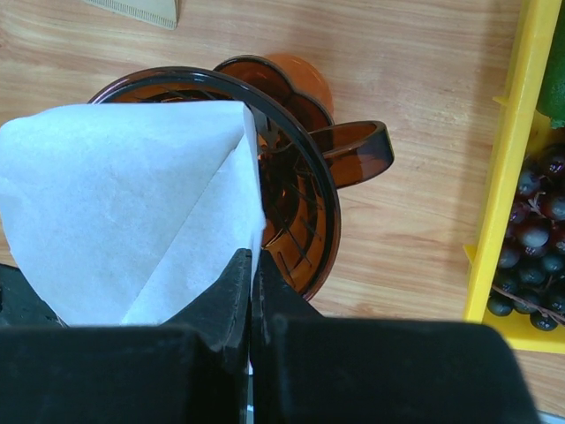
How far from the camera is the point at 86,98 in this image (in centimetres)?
33.9

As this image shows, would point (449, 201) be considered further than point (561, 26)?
Yes

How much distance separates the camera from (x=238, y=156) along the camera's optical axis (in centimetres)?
11.4

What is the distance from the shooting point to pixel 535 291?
31.2 centimetres

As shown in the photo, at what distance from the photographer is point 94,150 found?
4.30 inches

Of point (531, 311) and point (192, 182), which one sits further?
point (531, 311)

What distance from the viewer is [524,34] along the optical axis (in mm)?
224

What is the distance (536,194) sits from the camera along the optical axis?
28.4 centimetres

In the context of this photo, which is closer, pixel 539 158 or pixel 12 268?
pixel 539 158

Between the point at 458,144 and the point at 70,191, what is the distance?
28.9 centimetres

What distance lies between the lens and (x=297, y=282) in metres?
0.140

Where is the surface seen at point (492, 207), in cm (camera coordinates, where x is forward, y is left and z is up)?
(26.8, -14.1, 0.3)

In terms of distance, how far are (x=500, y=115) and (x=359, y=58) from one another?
0.112m

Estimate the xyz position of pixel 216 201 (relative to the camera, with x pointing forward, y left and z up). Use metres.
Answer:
(0.116, 0.021, 0.003)

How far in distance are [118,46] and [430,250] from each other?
0.330 metres

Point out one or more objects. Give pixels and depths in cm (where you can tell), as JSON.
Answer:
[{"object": "white coffee filter", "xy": [119, 203], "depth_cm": 11.4}, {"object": "amber dripper", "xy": [305, 203]}]

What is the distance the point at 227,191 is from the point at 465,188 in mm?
270

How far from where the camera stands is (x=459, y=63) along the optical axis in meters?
0.285
